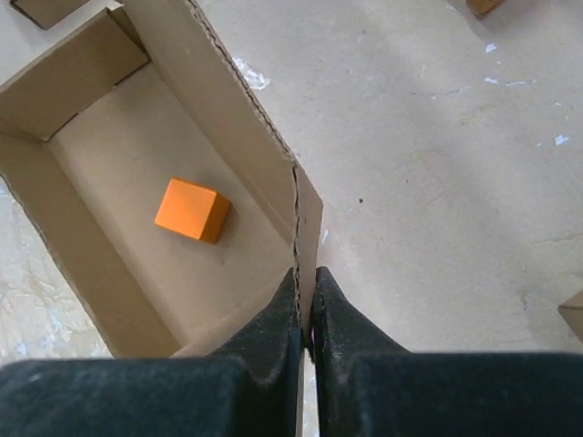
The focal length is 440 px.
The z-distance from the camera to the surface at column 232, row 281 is 265 mm.
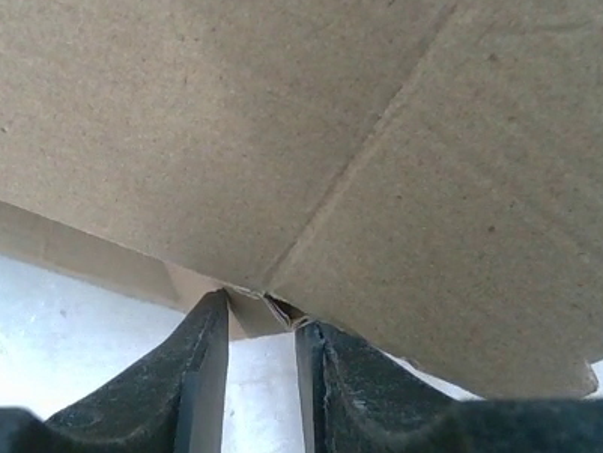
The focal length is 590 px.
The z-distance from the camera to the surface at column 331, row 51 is 85 mm.
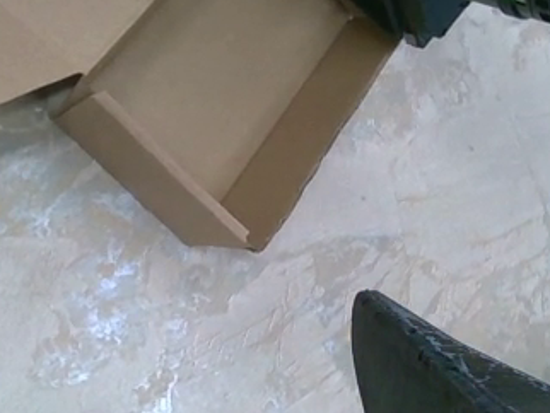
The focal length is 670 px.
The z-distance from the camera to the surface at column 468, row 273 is 450 mm.
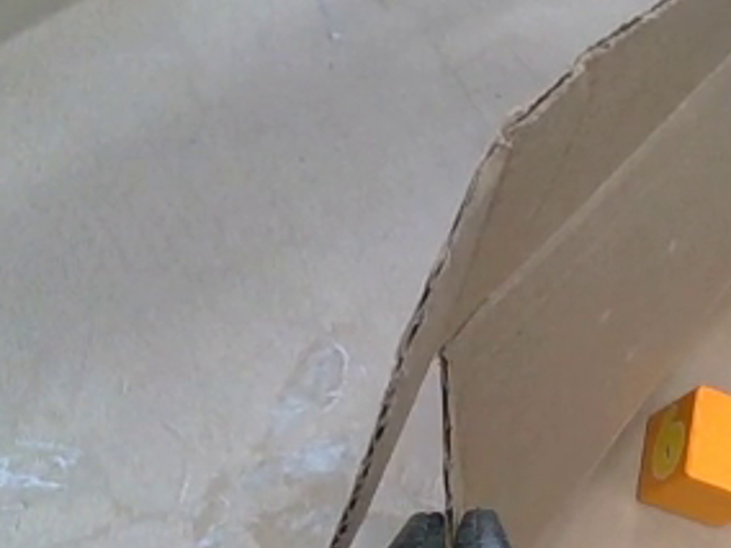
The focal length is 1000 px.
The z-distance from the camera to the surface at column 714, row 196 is 218 mm.
